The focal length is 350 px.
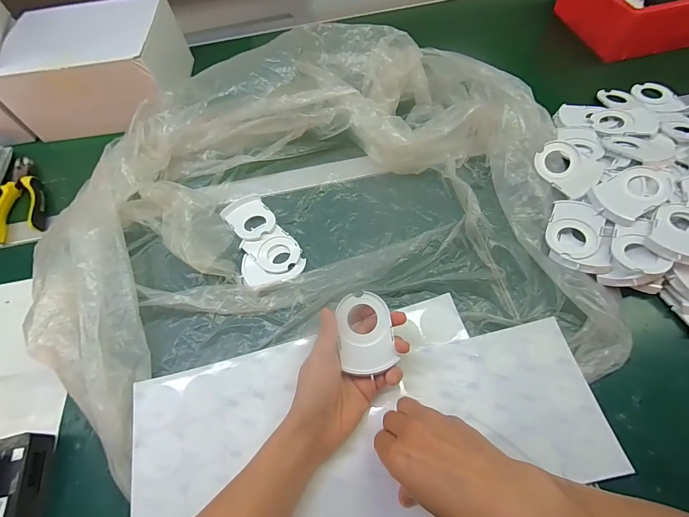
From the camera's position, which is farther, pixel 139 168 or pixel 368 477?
pixel 139 168

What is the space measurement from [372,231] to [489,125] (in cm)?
21.3

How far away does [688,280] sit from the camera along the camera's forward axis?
0.353m

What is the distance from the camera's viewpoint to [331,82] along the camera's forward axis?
477 millimetres

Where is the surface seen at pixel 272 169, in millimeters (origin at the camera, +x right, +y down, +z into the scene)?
(-109, -134, 525)

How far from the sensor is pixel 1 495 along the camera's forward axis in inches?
11.99

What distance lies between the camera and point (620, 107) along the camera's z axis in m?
0.491

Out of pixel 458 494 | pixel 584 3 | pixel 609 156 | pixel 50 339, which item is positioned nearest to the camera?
pixel 458 494

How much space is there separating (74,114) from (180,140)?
0.893 feet

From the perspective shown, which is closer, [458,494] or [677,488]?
[458,494]

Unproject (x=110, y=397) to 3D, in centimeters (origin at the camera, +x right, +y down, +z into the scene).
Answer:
(-22.6, 13.4, 33.7)

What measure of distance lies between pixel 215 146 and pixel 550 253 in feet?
1.525

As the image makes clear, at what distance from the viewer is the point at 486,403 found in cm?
33.7

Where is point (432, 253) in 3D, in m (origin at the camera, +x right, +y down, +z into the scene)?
(0.105, -0.005, 0.413)

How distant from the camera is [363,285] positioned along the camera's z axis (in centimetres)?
40.2

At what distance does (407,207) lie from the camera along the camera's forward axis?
0.464 metres

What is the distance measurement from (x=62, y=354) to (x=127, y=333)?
5.7 cm

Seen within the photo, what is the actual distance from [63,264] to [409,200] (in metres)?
0.419

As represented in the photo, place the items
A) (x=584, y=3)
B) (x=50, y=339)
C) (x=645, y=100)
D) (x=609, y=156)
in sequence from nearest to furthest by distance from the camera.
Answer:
1. (x=50, y=339)
2. (x=609, y=156)
3. (x=645, y=100)
4. (x=584, y=3)

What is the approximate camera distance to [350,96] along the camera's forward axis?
47.9 centimetres

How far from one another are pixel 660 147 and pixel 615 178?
0.098 meters

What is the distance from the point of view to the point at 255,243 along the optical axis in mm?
444

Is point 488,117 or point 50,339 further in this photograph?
point 488,117
